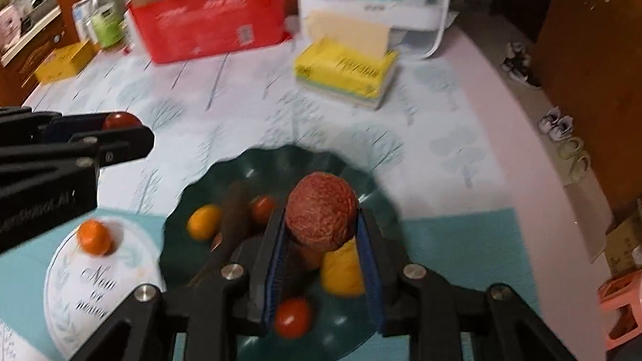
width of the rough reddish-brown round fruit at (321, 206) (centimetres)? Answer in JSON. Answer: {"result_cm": 3}
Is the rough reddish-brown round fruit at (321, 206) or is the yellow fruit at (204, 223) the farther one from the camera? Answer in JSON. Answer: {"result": "yellow fruit"}
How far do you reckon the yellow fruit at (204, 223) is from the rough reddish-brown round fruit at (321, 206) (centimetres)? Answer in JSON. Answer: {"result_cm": 20}
